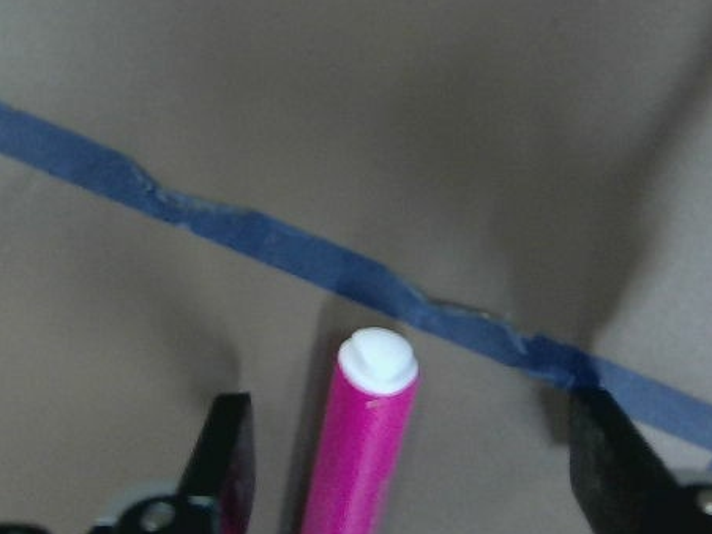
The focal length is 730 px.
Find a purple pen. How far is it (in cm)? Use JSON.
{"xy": [374, 381], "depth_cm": 13.6}
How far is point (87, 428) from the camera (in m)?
0.16
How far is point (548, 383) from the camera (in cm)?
14.8
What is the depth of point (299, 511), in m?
0.17
